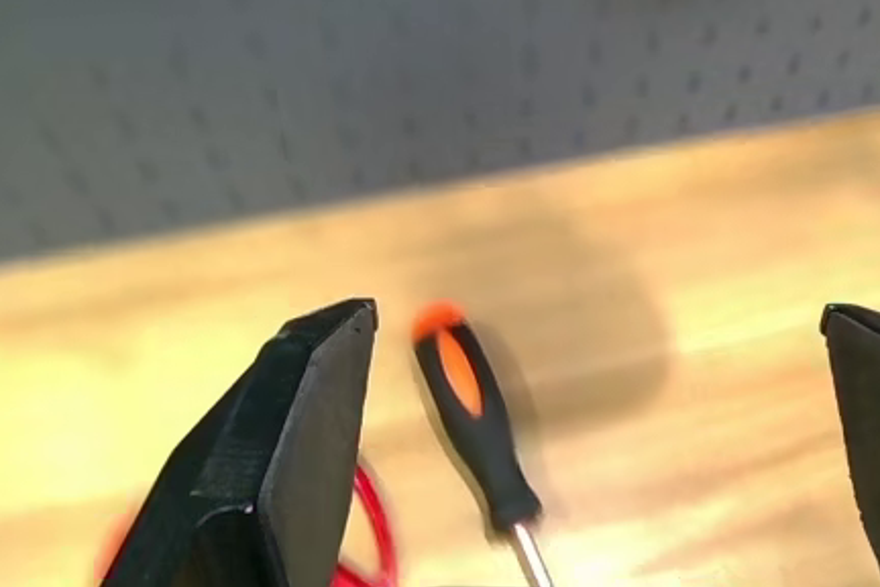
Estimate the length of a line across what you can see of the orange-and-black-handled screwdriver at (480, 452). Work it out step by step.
Actual size ~ 2.0 cm
Opposite edges: (461, 461), (514, 439)
Size in pixels = sqrt((514 - 461)**2 + (461 - 439)**2) = 57 px
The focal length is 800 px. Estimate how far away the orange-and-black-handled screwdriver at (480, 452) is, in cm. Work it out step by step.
Depth = focal length * actual size / size in pixels = 800 * 2.0 / 57 = 28.1 cm
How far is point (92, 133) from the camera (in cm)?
27.0
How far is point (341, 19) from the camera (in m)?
0.262
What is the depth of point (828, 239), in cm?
34.8
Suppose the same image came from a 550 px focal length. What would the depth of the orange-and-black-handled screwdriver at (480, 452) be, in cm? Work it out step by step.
Depth = focal length * actual size / size in pixels = 550 * 2.0 / 57 = 19.3 cm
